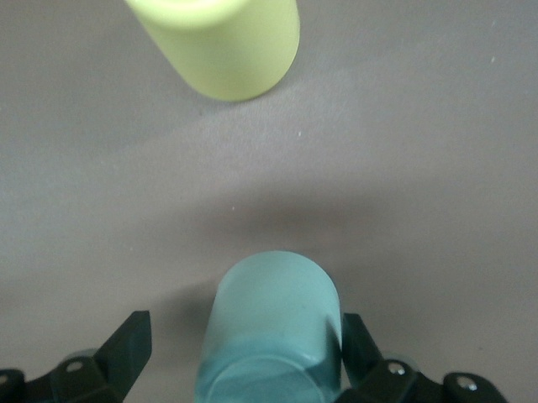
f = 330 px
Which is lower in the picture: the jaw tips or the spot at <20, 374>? The spot at <20, 374>.
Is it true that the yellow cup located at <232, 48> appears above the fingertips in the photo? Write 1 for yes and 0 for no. 1.
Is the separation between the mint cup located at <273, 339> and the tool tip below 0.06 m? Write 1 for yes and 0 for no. 1
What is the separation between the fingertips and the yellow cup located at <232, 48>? About 12.6 cm.
